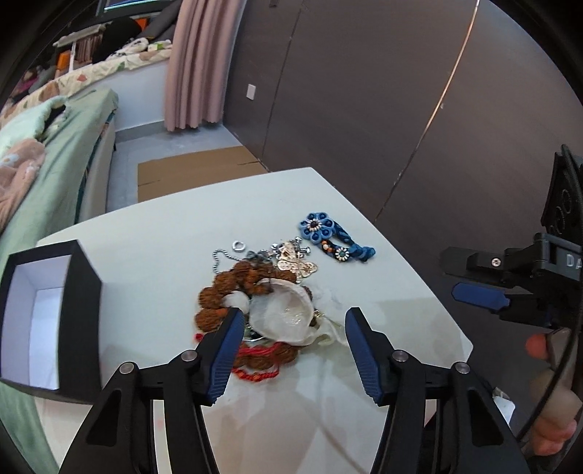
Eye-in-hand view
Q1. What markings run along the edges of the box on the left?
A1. The dark box has a pale patterned trim along its edges.

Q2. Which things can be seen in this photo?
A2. There is a white table, a pile of jewellery, a dark open box, a bed, a curtain, a flat piece of cardboard, a dark wall and a black gripper.

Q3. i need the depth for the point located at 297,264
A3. roughly 213mm

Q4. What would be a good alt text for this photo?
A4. A black two-fingered gripper reaches toward a pile of jewellery on a white table in a bedroom.

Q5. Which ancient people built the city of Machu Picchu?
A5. The Inca built Machu Picchu.

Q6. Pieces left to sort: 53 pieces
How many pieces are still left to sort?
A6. 53 pieces

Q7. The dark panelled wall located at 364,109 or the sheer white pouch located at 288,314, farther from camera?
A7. the dark panelled wall

